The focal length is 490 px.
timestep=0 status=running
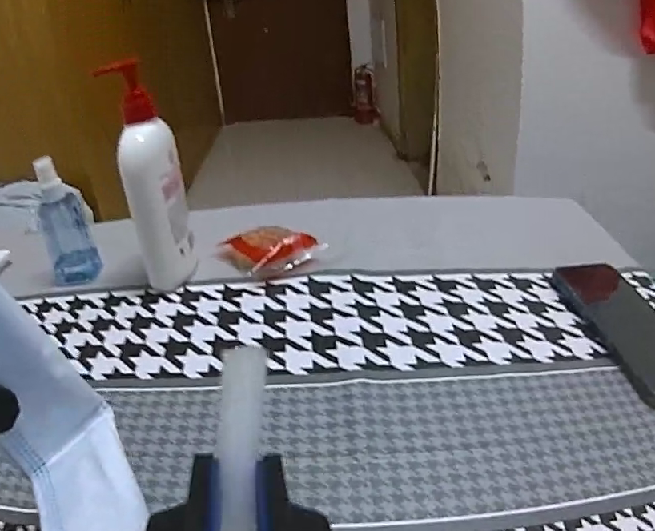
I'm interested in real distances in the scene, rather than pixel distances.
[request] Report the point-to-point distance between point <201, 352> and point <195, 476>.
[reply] About 9.8 inches.
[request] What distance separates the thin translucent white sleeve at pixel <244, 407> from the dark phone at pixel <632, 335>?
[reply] About 13.2 inches.
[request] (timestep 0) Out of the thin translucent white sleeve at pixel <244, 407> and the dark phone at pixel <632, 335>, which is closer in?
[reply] The thin translucent white sleeve.
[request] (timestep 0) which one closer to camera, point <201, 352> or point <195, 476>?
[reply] Point <195, 476>.
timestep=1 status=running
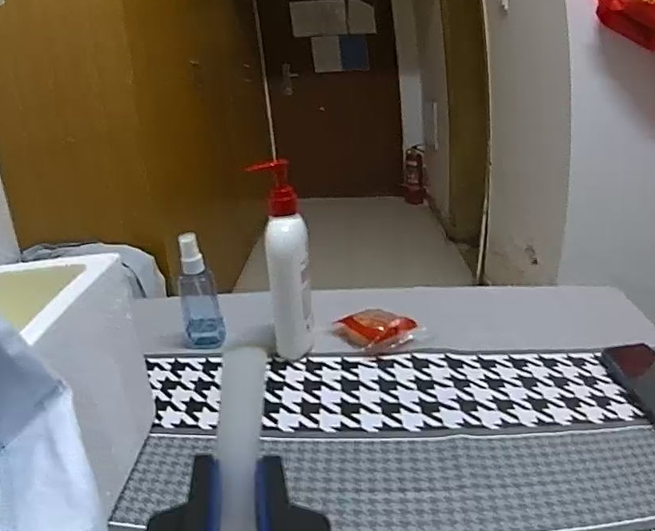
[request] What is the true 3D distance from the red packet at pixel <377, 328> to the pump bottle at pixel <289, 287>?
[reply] About 4.2 inches.
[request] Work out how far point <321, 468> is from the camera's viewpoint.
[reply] About 13.9 inches.
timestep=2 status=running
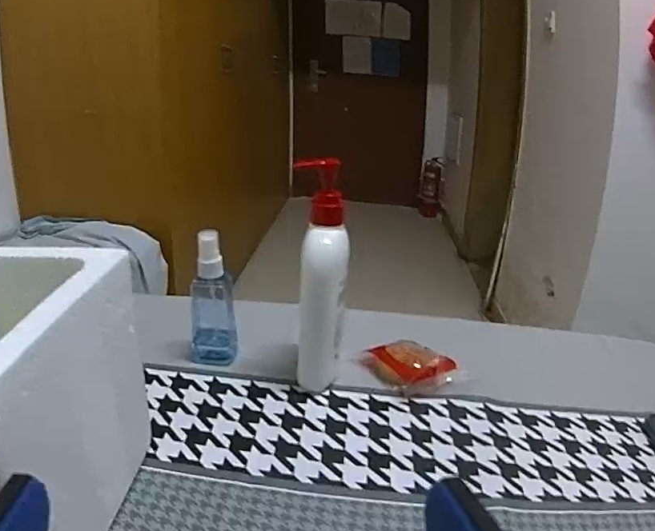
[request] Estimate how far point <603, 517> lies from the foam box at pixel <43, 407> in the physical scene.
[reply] About 15.2 inches.
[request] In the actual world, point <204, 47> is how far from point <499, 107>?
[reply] About 65.6 inches.
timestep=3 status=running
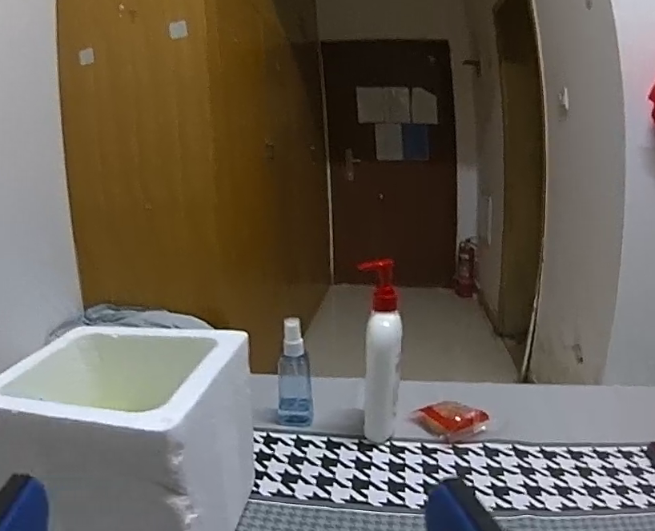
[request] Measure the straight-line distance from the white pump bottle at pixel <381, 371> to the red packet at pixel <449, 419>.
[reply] About 4.3 inches.
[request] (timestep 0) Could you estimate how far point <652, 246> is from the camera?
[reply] About 56.2 inches.
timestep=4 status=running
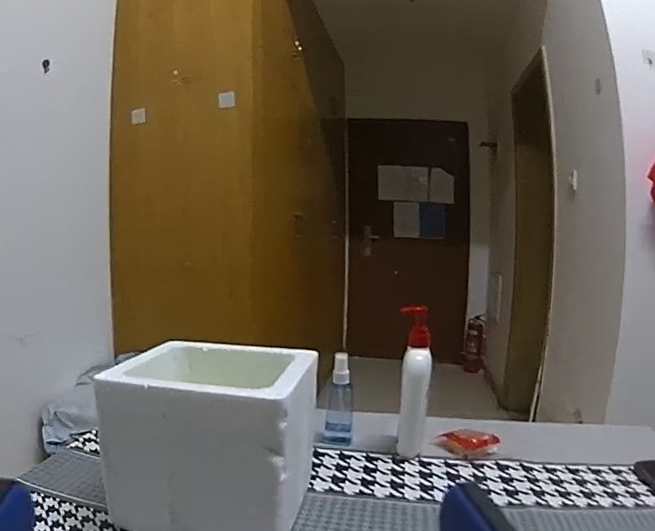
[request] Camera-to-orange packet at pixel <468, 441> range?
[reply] About 24.5 inches.
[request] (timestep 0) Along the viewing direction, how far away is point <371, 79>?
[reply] About 139.8 inches.
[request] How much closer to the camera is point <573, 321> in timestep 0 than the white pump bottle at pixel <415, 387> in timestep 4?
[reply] 9.6 inches.
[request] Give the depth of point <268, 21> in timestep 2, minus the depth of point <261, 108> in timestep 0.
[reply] -40.8 inches.
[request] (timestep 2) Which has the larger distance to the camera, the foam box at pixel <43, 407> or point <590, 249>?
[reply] Point <590, 249>.
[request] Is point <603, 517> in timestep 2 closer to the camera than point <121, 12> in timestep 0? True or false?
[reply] True.
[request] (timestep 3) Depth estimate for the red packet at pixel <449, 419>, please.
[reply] About 20.9 inches.
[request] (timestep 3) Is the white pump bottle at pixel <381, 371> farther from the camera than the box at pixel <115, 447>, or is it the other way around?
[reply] The white pump bottle.
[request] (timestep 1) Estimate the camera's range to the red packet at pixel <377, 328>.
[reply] About 19.9 inches.
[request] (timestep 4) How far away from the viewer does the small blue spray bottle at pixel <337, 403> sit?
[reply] About 25.9 inches.
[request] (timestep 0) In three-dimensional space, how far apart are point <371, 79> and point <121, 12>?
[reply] About 87.4 inches.
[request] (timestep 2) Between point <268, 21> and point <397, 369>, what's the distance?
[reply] About 110.9 inches.
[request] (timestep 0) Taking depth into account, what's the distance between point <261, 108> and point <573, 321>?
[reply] About 146.0 inches.
